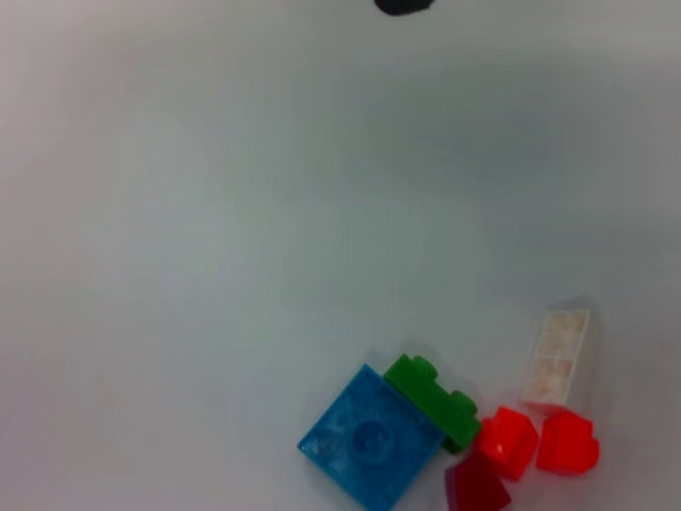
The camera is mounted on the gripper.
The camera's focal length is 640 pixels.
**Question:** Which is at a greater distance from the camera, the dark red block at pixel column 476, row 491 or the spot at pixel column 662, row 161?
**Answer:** Probably the spot at pixel column 662, row 161.

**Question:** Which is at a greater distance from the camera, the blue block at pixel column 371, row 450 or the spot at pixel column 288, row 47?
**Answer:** Probably the spot at pixel column 288, row 47.

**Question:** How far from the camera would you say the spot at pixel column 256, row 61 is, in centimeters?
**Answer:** That's 24.7 centimeters.

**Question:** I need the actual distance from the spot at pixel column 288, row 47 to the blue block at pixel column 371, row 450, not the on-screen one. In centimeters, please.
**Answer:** It's about 15.4 centimeters.

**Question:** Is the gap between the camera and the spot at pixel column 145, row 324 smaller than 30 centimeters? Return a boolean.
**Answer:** True

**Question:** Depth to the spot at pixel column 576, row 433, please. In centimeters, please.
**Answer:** It's about 19.2 centimeters away.

